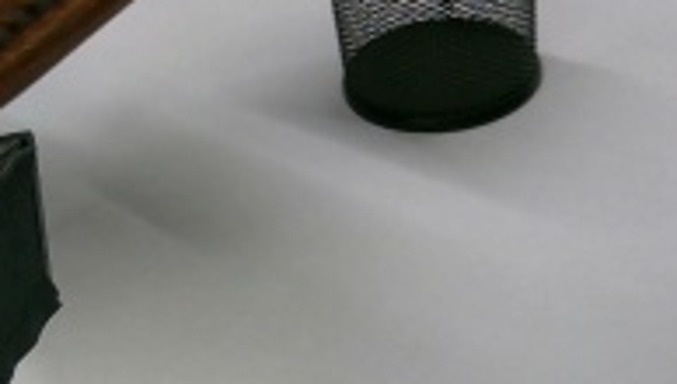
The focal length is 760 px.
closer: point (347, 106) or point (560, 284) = Point (560, 284).
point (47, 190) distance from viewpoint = 30.2 centimeters.
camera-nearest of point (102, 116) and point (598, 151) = Point (598, 151).
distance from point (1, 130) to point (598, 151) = 25.8 centimeters.
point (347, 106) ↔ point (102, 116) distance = 11.4 centimeters.
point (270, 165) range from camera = 29.1 centimeters.
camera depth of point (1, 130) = 34.3 centimeters.
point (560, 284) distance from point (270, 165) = 11.8 centimeters.
